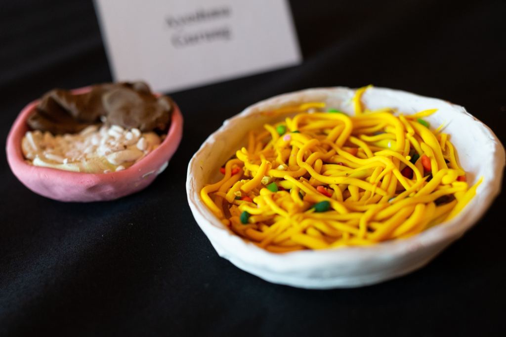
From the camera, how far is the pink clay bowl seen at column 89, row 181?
Maybe 0.295 m.
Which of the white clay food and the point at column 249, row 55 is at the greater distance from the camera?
The farther one is the point at column 249, row 55.
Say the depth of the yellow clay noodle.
Maybe 0.278 m.
